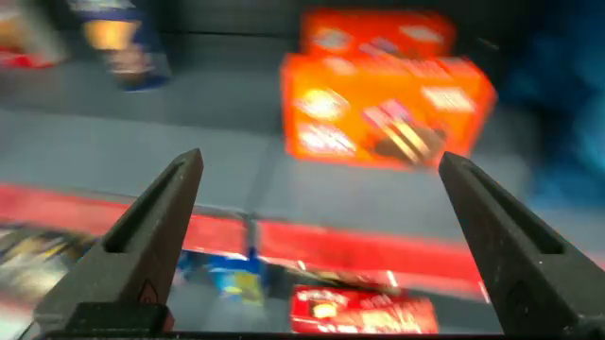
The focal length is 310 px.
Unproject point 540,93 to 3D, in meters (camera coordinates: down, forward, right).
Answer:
(-0.096, 0.381, 0.297)

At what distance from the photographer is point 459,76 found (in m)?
0.267

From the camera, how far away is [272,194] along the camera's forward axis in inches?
12.50

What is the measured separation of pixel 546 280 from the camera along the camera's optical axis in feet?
0.226

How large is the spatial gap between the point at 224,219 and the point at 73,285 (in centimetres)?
24.3

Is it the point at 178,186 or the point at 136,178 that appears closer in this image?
the point at 178,186

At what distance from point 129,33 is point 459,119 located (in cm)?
42.3

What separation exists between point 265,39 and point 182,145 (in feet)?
0.798

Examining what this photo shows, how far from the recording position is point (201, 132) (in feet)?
1.306

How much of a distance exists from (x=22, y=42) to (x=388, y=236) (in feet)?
2.084

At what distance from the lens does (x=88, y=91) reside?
0.469 m

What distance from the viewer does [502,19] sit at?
1.387 feet

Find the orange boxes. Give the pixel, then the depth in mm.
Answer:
(388,104), 291 mm

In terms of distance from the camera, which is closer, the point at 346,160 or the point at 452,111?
the point at 452,111

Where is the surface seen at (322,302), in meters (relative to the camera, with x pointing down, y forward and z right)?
(0.241, 0.560, 0.039)

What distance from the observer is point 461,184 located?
107mm

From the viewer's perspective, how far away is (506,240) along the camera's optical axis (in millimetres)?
83

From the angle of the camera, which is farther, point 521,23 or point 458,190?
point 521,23
